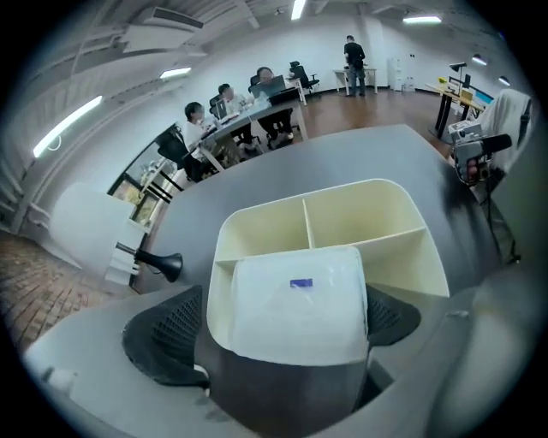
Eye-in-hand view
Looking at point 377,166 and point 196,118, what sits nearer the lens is point 377,166.
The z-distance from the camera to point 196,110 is 1116 mm.
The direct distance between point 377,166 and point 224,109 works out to 1911 mm.
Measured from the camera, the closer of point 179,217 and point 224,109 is point 179,217.
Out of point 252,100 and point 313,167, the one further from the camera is point 252,100.
